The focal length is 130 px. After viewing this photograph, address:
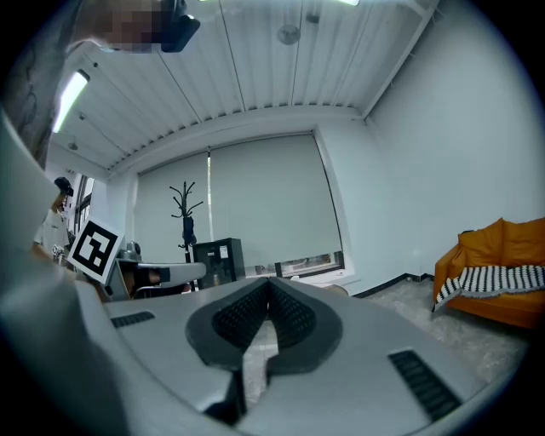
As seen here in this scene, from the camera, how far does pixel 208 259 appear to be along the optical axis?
105.3 cm

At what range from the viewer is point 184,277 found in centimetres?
14.8

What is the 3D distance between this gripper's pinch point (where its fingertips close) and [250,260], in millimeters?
1605

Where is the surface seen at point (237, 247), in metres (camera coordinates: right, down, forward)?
(-0.346, 0.306, 1.239)

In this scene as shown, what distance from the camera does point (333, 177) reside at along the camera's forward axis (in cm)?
159.1

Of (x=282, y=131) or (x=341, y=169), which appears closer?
(x=341, y=169)

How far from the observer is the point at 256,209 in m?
1.698

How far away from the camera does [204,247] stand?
107.0 cm

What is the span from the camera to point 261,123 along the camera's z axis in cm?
167.9

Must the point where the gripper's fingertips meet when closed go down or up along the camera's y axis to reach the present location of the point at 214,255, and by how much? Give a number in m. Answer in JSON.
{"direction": "down", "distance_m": 0.294}

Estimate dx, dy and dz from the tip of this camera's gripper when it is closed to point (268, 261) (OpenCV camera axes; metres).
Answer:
(-0.035, 0.516, 1.491)

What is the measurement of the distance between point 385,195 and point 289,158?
1.483 m

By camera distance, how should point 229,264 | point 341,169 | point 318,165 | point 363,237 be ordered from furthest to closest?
point 318,165
point 341,169
point 363,237
point 229,264

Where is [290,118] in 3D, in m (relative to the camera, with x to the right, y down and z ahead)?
(0.282, -1.464, 1.646)

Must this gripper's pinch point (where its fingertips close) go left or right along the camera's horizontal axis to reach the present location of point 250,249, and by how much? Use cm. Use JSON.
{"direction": "left", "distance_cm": 26.7}

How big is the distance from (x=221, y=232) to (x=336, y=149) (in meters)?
1.975

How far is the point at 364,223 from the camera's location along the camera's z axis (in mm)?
1424

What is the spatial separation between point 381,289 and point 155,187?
3926 millimetres

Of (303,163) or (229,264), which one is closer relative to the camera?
(229,264)

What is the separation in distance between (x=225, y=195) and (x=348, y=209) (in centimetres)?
164.6

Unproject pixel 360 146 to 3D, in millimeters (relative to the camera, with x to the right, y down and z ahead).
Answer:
(1344, -1059, 1587)

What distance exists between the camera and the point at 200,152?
1.865 meters

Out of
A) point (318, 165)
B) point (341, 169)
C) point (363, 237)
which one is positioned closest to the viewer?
point (363, 237)

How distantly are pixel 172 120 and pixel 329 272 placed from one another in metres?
3.282

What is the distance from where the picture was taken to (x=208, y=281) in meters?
1.028

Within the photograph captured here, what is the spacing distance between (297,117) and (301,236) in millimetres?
1737
